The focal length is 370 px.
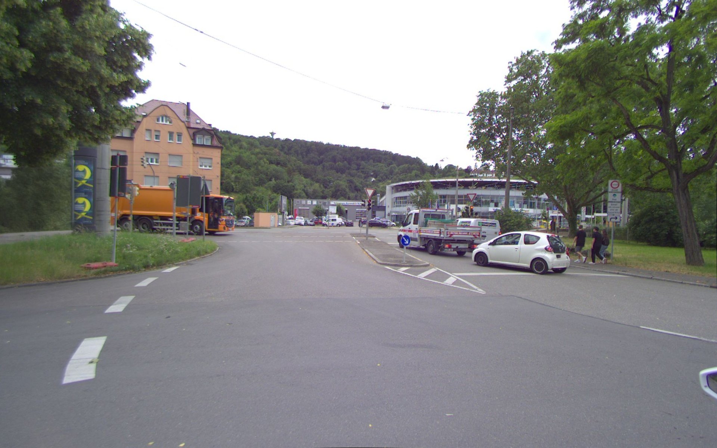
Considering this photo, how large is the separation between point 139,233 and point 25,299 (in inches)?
439

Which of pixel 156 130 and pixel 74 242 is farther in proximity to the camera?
pixel 156 130

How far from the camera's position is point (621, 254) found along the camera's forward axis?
737 inches

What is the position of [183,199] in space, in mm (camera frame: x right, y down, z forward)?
(-9299, -1390, 19286)

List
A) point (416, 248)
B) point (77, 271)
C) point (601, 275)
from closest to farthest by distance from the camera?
point (77, 271) < point (601, 275) < point (416, 248)

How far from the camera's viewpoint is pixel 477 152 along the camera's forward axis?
130ft

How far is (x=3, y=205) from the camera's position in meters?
54.7

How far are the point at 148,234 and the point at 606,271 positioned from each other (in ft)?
65.1

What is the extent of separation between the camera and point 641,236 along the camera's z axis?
3602 cm

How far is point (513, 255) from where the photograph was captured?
1357cm

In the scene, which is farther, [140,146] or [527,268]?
[140,146]

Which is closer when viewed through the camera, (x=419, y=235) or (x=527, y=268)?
(x=527, y=268)

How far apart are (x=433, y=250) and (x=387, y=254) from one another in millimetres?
4514

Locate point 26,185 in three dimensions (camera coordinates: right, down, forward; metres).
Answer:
(-50.31, -5.90, 55.27)

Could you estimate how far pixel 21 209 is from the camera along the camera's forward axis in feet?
180

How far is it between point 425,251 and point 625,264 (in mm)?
8869

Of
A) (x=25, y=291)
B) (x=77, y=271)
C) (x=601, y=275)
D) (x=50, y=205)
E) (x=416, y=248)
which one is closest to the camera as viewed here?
(x=25, y=291)

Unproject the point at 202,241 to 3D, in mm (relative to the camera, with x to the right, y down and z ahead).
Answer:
(-7564, 692, 17504)

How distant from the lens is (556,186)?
36252 mm

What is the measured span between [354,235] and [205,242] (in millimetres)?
13242

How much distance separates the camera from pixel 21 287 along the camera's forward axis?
7970 mm

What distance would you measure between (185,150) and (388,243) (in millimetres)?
43752

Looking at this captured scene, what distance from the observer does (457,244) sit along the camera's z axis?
18136 millimetres
